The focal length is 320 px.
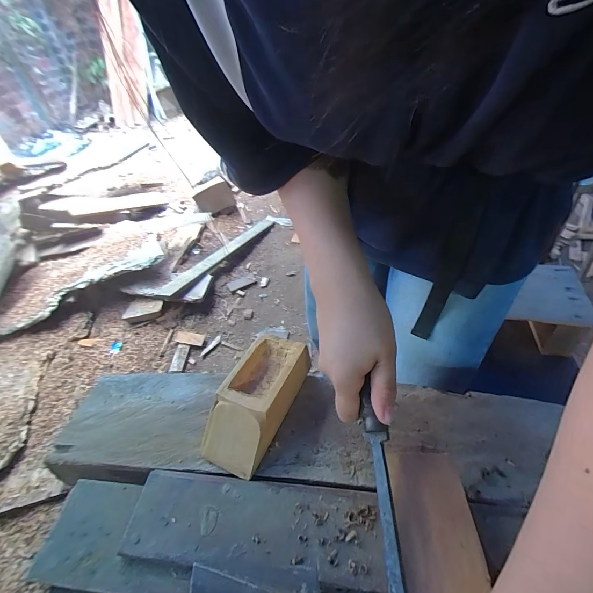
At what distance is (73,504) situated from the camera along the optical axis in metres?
0.308

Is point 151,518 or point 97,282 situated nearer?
point 151,518

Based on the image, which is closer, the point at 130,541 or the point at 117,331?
the point at 130,541

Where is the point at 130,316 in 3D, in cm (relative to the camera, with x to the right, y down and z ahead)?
(-74.6, 9.0, 142.5)

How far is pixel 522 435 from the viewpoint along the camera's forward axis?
1.080 ft

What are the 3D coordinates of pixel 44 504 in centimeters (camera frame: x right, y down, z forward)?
(-74.4, 61.6, 93.9)

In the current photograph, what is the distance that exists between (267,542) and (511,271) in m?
0.371

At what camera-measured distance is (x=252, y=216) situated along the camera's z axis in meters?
2.062

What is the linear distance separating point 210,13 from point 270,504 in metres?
0.373

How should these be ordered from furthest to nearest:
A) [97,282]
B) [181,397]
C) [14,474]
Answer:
1. [97,282]
2. [14,474]
3. [181,397]

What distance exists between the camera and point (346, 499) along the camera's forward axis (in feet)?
0.942

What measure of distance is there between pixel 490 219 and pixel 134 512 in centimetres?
45.6

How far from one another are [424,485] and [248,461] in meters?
0.158

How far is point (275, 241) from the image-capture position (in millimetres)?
1842

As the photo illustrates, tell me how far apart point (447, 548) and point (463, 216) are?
0.988ft

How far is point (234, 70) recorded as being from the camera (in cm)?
21.6

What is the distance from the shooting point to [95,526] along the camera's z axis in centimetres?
29.5

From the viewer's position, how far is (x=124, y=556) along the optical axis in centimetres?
27.4

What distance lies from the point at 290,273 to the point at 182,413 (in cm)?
125.9

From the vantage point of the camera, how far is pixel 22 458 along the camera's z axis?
990 millimetres

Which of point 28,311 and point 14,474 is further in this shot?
point 28,311

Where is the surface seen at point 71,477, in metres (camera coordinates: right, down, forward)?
(-0.249, 0.200, 0.351)

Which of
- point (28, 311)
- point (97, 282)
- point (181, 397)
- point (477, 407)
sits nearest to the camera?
point (477, 407)
